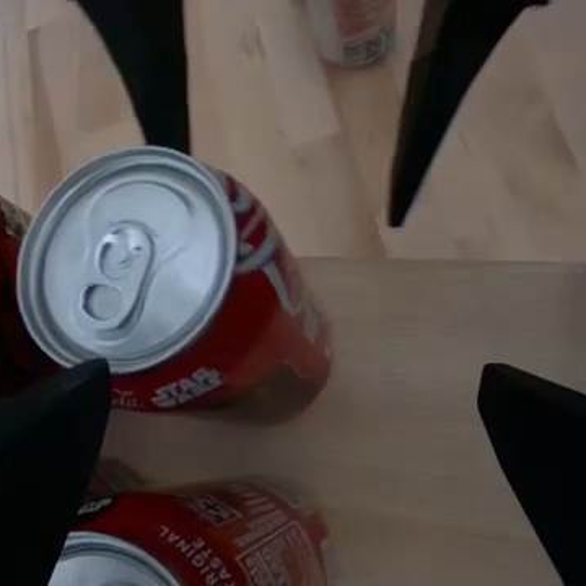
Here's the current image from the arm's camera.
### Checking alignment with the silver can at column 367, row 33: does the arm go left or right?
I'm going with right.

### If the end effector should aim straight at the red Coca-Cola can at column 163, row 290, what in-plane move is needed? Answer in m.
Adjust 0.029m left and 0.019m up.

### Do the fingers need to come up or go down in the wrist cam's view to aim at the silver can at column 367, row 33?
Looks like up.

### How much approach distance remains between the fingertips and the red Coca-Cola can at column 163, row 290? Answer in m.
0.008m ahead.

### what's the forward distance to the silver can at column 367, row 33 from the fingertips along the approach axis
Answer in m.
Roughly 0.336m.

